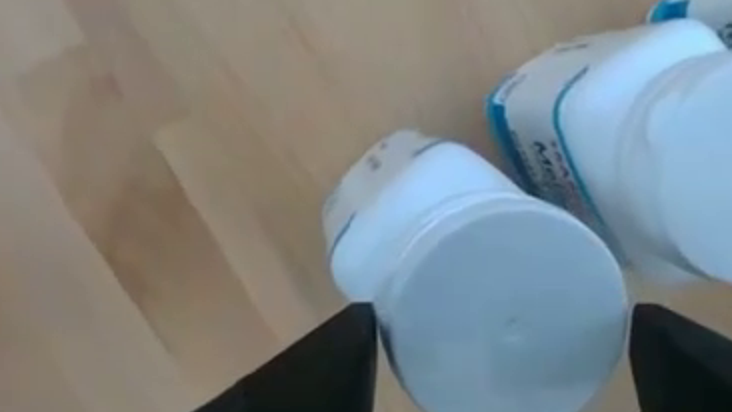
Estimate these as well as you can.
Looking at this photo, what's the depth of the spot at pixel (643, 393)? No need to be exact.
I'd estimate 9 centimetres.
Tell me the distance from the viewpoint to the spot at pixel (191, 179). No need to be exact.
The spot at pixel (191, 179) sits about 31 centimetres away.
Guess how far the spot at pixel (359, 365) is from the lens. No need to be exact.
9 centimetres or so.
